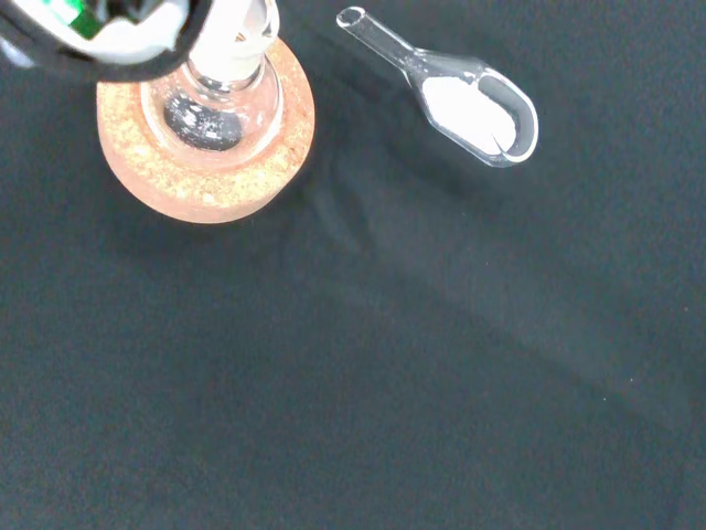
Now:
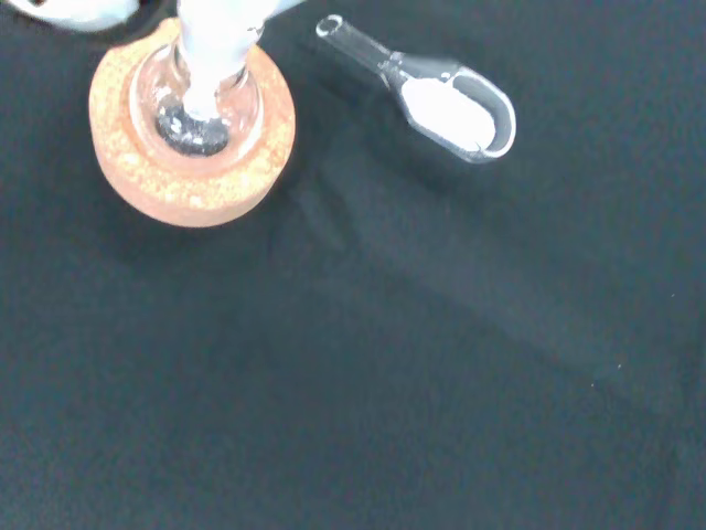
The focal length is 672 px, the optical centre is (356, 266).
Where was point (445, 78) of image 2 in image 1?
[469, 79]
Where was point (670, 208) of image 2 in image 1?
[687, 219]
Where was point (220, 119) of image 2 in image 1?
[235, 113]
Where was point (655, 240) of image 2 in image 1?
[671, 251]
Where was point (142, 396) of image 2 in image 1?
[144, 402]
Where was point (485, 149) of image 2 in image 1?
[506, 153]
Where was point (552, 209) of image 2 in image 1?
[569, 216]
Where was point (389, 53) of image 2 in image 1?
[413, 50]
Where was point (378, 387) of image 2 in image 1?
[388, 396]
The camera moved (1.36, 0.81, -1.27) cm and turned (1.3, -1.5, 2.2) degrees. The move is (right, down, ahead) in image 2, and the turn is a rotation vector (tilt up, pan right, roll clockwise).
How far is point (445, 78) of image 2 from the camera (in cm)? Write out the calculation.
Match in image 1: (469, 79)
Lens distortion: small
Corrected for the turn = (469, 79) rotated by (-1.3, 1.5, -2.2) degrees = (479, 90)
Shift in x = 479 − 445 = 34 px
Pixels from centre = 479 − 356 = 123 px
Depth = (focal length × move right − pixels from centre × move ahead) / shift = (672 × 1.36 − 123 × (-1.27)) / 34 = (913.92 − (-156.21)) / 34 = 1070.13 / 34 = 31.5 cm
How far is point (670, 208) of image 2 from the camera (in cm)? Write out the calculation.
Match in image 1: (687, 219)
Lens distortion: small
Corrected for the turn = (687, 219) rotated by (-1.3, 1.5, -2.2) degrees = (707, 221)
Shift in x = 707 − 670 = 37 px
Pixels from centre = 707 − 356 = 351 px
Depth = (focal length × move right − pixels from centre × move ahead) / shift = (672 × 1.36 − 351 × (-1.27)) / 37 = (913.92 − (-445.77)) / 37 = 1359.69 / 37 = 36.7 cm
